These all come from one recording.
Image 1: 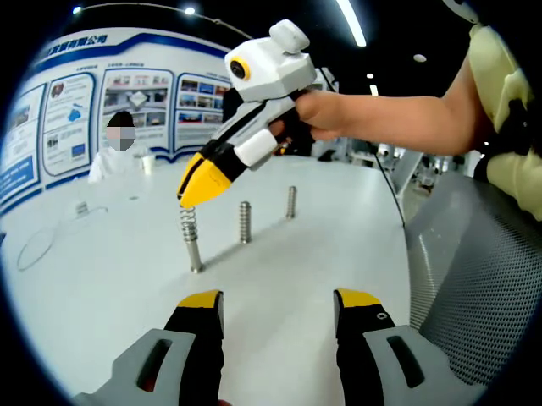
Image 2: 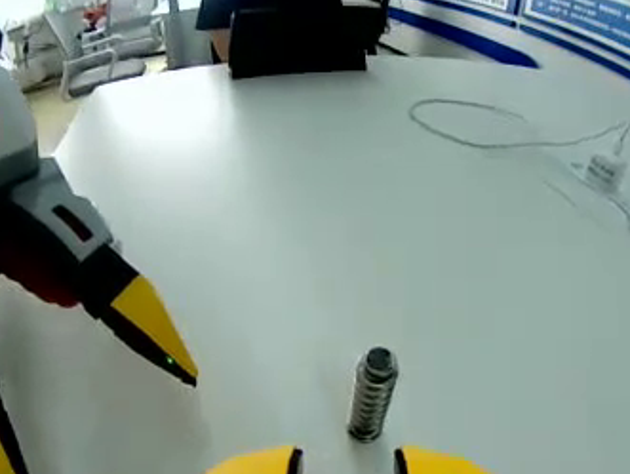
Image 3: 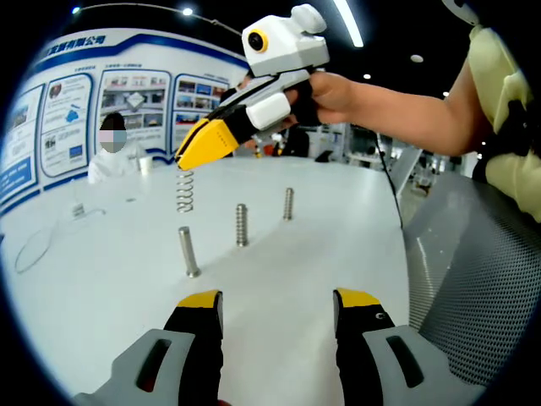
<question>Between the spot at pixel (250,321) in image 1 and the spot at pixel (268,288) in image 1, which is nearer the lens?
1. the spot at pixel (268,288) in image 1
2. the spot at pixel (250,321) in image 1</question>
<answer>2. the spot at pixel (250,321) in image 1</answer>
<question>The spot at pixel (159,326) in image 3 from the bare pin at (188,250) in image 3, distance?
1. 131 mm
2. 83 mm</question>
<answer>2. 83 mm</answer>
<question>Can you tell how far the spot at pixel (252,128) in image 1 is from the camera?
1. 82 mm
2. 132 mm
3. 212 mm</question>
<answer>2. 132 mm</answer>
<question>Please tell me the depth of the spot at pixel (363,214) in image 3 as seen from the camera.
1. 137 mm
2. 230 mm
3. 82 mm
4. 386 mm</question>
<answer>4. 386 mm</answer>
